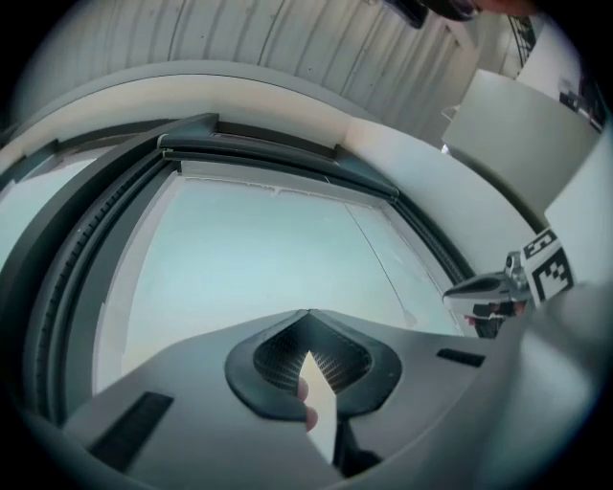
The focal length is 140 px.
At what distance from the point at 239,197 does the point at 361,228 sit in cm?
35.3

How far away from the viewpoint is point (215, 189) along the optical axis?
313mm

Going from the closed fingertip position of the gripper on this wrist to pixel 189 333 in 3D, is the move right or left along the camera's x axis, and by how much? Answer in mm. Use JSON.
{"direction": "left", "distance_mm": 143}

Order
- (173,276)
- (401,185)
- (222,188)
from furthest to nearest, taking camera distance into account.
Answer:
1. (401,185)
2. (222,188)
3. (173,276)

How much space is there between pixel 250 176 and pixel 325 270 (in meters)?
0.316

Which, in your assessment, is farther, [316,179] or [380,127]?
[380,127]

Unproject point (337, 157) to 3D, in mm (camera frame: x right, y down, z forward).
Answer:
(242, -657, 1010)

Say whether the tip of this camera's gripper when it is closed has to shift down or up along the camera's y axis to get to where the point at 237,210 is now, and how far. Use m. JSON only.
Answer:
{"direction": "up", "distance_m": 0.124}

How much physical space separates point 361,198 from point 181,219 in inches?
22.36

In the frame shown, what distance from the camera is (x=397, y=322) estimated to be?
234 millimetres

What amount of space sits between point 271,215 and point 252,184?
144 mm

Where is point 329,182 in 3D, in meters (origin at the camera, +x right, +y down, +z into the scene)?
(0.070, -0.178, 0.407)

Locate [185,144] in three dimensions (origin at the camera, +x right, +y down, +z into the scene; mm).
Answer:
(-279, -225, 236)

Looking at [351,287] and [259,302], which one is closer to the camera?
[259,302]

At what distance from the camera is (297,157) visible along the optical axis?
1.165ft

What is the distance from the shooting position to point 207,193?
0.294m

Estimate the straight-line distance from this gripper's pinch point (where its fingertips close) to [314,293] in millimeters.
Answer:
117

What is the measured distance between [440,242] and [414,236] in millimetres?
96

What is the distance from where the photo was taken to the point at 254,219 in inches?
11.48

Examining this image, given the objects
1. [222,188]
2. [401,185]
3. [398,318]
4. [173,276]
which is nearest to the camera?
[173,276]

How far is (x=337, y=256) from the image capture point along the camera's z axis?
0.988 feet

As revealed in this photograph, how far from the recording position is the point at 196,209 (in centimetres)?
25.2

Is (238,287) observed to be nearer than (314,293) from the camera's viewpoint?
Yes

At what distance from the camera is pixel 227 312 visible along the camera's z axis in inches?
6.23

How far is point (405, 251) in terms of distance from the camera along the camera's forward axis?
1.457ft

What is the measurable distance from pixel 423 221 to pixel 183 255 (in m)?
0.705

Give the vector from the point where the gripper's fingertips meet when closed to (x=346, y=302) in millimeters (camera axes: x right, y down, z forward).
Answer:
(60, 49, 120)
